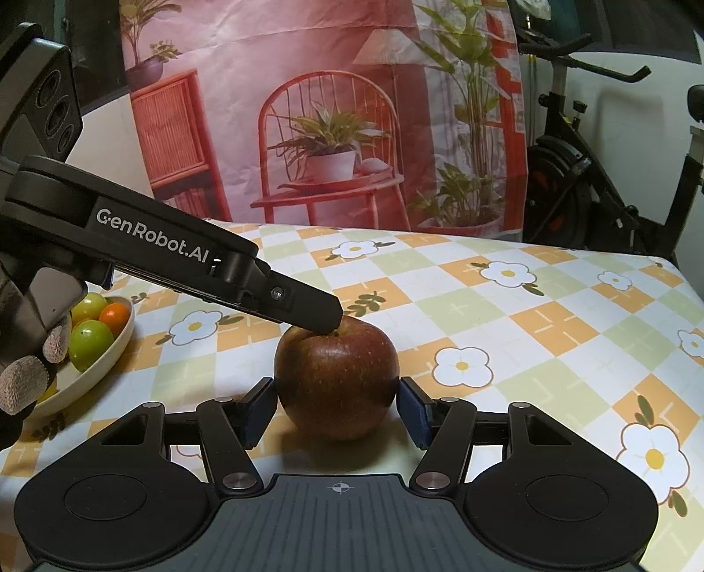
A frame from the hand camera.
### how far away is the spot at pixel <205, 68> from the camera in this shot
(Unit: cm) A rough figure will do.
66 cm

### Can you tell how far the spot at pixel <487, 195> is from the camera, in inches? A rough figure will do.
40 in

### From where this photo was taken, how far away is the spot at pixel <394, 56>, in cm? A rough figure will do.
74 cm

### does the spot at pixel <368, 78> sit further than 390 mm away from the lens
yes

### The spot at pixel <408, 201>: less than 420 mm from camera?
no

